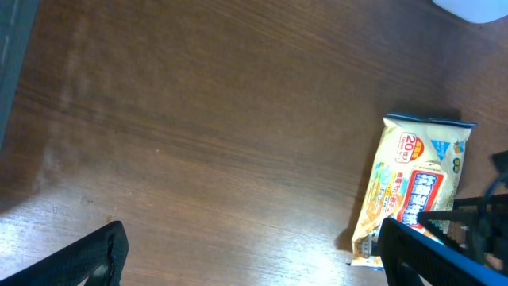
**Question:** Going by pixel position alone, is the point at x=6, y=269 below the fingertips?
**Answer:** Yes.

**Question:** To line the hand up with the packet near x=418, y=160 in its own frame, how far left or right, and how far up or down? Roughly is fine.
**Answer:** Right 21 cm, then down 9 cm.

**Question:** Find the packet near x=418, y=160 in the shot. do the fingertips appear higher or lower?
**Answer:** Lower.

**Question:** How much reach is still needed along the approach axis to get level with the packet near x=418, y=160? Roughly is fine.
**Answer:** Around 21 cm.

